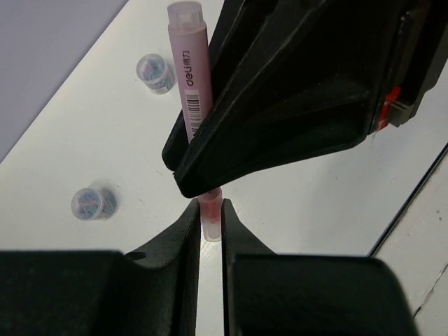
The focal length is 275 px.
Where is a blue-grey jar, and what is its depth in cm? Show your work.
Pixel: (155, 73)
Edges: (145, 84), (166, 62)
Size in pixels = sqrt((166 - 145)**2 + (84 - 62)**2) = 30 px
Physical size ~ 5.7 cm
Depth = focal length * physical size / size in pixels = 275 * 5.7 / 30 = 52.2 cm
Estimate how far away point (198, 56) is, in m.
0.086
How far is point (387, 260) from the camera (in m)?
0.437
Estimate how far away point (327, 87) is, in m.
0.100
